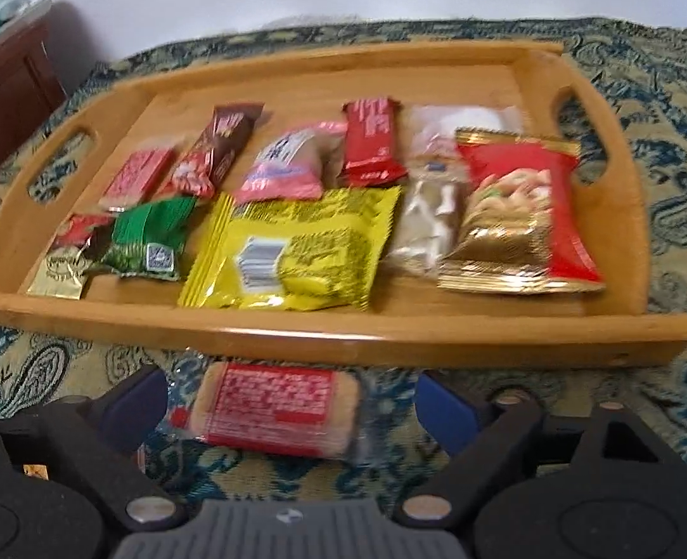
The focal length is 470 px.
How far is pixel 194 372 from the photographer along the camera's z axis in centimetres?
19.6

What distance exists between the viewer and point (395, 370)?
0.603ft

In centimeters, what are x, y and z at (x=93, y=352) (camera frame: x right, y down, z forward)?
(-12.3, 3.8, 21.0)

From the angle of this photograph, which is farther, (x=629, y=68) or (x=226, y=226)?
(x=629, y=68)

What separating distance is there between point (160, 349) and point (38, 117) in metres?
0.483

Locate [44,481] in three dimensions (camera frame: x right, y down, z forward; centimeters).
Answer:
(-4.3, 3.0, 5.4)

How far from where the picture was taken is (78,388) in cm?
19.7

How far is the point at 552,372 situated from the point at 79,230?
25.0 centimetres

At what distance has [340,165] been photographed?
23.7cm

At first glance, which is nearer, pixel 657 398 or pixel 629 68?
pixel 657 398

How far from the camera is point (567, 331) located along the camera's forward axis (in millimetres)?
153

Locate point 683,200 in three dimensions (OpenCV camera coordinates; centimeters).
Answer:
(19.6, -4.2, 21.6)

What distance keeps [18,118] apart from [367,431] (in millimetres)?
557

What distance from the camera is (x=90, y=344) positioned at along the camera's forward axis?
0.703ft

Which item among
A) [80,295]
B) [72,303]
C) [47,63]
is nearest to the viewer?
[72,303]

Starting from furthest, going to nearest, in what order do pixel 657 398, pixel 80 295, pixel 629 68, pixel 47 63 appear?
pixel 47 63
pixel 629 68
pixel 80 295
pixel 657 398

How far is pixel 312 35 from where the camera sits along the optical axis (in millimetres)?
446

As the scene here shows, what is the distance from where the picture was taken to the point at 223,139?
0.893 ft

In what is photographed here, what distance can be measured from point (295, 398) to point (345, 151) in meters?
0.131

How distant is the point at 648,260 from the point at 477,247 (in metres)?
0.074

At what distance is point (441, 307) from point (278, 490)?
0.095m

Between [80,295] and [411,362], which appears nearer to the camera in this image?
[411,362]

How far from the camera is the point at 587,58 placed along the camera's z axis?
34.0cm
